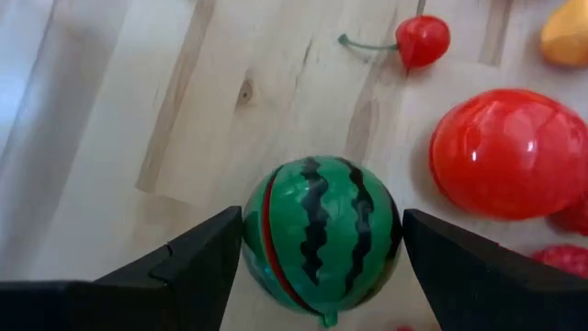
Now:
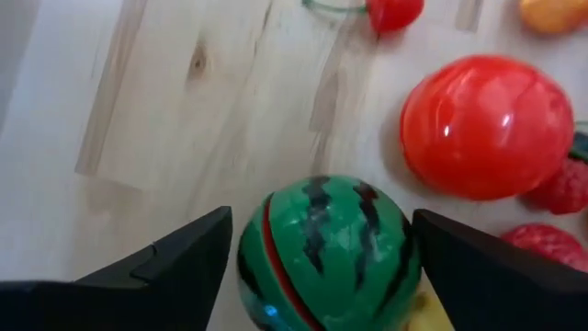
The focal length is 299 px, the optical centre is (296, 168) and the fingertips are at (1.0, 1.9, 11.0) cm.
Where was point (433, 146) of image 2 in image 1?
[461, 169]
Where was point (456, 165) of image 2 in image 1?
[483, 187]
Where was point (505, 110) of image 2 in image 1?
[529, 138]
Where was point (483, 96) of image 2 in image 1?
[508, 124]
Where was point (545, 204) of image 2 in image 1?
[574, 226]
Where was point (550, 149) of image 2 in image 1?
[574, 173]
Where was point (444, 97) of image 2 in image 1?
[471, 125]
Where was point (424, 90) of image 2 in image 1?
[453, 119]
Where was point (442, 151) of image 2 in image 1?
[470, 174]
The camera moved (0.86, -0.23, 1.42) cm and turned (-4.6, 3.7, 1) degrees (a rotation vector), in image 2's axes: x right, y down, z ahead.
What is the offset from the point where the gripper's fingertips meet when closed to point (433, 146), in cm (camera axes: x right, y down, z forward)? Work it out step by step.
Match in image 1: (461, 169)
Lens distortion: small
Without the rotation = (461, 169) rotated by (4.6, -3.7, -1) degrees = (437, 143)
Shift in x = 437 - 433 = 4 px, too small to triangulate
Depth by eye: about 10.4 cm
Right of the camera = (x - centre x) * depth / focal length = (433 - 296) * 10.4 / 299 = 4.8 cm
Down from the camera = (y - centre y) * depth / focal length = (146 - 168) * 10.4 / 299 = -0.8 cm
From the fingertips = (right, down, depth) - fingertips = (4.8, -0.8, 10.4) - (1.0, 1.9, 11.0) = (3.8, -2.7, -0.6) cm
Between the fingers? no
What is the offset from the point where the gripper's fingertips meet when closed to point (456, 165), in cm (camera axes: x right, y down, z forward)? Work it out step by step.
Match in image 1: (483, 187)
Lens distortion: small
Without the rotation = (483, 187) rotated by (4.6, -3.7, -1) degrees = (457, 160)
Shift in y = 160 - 165 = -5 px, too small to triangulate
Depth by eye: about 10.0 cm
Right of the camera = (x - centre x) * depth / focal length = (456 - 296) * 10.0 / 299 = 5.4 cm
Down from the camera = (y - centre y) * depth / focal length = (165 - 168) * 10.0 / 299 = -0.1 cm
From the fingertips = (right, down, depth) - fingertips = (5.4, -0.1, 10.0) - (1.0, 1.9, 11.0) = (4.4, -2.0, -1.0) cm
Between the fingers? no
